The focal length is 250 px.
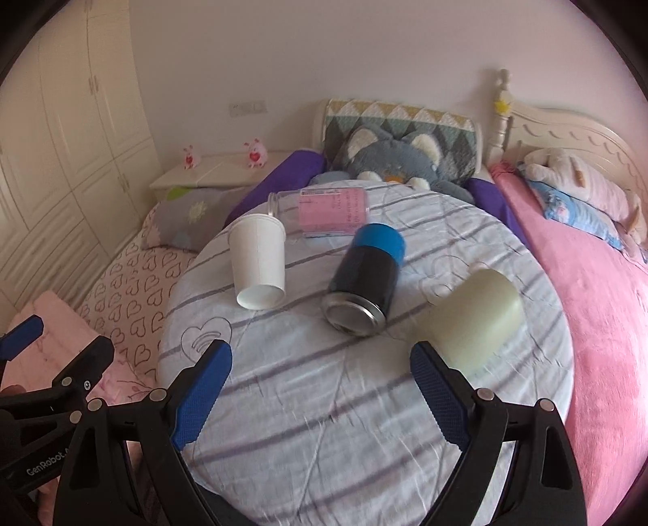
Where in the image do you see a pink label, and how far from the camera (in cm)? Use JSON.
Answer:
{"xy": [324, 215], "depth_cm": 31.5}

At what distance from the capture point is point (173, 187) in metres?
1.190

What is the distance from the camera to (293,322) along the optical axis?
0.845 feet

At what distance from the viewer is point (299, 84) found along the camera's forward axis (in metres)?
0.976

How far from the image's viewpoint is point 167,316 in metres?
0.274

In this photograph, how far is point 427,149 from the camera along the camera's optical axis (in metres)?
0.791

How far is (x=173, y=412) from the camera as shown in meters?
0.064

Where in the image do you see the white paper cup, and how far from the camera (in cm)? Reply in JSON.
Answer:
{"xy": [258, 261], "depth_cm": 25.2}

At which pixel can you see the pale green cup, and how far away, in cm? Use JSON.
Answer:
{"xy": [474, 320], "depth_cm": 17.5}

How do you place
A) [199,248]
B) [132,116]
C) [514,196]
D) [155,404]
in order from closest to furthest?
[155,404] < [514,196] < [199,248] < [132,116]

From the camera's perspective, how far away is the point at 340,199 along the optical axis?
31.2cm

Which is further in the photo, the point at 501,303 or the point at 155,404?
the point at 501,303

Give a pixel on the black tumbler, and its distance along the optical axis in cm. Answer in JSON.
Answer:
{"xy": [365, 279], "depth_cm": 21.9}

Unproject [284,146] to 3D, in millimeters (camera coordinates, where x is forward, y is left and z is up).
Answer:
(1263, 198, 737)

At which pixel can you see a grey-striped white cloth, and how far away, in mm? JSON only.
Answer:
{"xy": [324, 405], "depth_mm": 196}

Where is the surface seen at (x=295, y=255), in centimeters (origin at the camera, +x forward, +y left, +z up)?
(32.9, 3.2, 2.9)

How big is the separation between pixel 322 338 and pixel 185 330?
0.156 meters

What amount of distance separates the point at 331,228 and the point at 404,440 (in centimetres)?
26.2

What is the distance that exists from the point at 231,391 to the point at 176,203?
3.773 feet

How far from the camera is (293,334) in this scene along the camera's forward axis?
248mm

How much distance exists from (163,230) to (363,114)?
1.069m

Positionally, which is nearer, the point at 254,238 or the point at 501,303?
the point at 501,303
